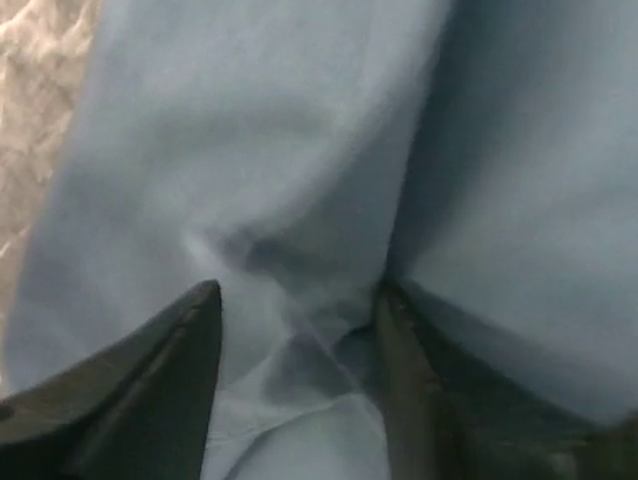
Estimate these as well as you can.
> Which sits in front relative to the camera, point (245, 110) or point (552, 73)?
point (552, 73)
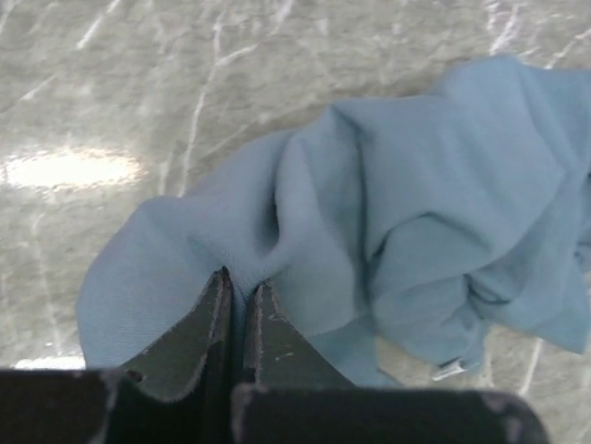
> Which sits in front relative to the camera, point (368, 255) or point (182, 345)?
point (182, 345)
